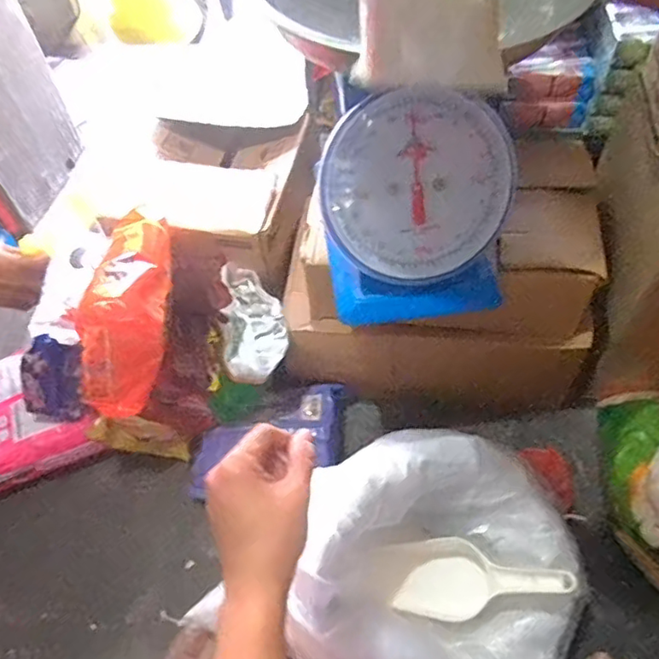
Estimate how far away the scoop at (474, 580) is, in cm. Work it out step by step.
Endpoints: (399, 583), (577, 583)
Real span ≈ 20.5 cm
Apparent span = 577 - 399 = 178 px
Focal length ≈ 580 px
Distance from the camera = focal length * real span / apparent span = 580 * 20.5 / 178 = 66.8 cm
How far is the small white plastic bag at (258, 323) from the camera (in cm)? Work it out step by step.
Endpoints: (253, 271), (252, 384)
Real span ≈ 16.0 cm
Apparent span = sqrt((253 - 252)^2 + (384 - 271)^2) = 113 px
Distance from the camera = focal length * real span / apparent span = 580 * 16.0 / 113 = 82.1 cm
